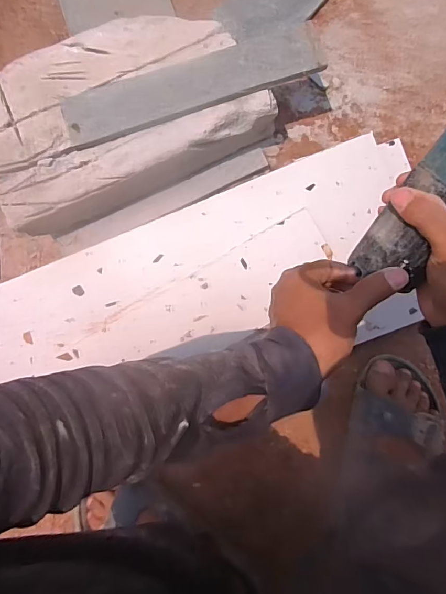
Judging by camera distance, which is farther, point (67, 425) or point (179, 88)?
point (179, 88)

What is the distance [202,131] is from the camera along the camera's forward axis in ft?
1.47

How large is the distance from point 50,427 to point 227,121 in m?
0.37

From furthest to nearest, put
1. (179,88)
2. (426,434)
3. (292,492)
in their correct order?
(292,492)
(426,434)
(179,88)

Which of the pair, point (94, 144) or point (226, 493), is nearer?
point (94, 144)

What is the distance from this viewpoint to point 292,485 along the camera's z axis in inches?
22.55

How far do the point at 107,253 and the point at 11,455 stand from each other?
13.92 inches

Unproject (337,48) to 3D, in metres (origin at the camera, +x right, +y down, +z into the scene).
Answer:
(0.165, -0.359, 0.547)

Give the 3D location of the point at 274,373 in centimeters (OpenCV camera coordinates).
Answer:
(3.2, 4.5, 26.9)

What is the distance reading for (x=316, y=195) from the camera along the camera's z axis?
20.35 inches

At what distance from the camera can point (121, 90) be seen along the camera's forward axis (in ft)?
1.40

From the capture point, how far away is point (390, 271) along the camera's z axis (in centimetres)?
32.4

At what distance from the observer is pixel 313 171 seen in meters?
0.51

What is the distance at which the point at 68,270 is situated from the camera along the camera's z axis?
53.2 cm

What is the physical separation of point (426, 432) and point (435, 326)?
224 mm

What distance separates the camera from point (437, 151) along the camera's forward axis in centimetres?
29.3

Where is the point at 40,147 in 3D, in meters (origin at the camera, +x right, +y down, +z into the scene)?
(-0.214, -0.176, 0.456)

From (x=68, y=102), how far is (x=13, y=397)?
0.35 meters

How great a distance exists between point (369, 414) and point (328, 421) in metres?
0.07

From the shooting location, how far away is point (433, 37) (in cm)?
53.7

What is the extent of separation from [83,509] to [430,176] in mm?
551

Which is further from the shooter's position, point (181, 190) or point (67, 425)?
point (181, 190)

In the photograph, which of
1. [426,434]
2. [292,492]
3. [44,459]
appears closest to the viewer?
[44,459]
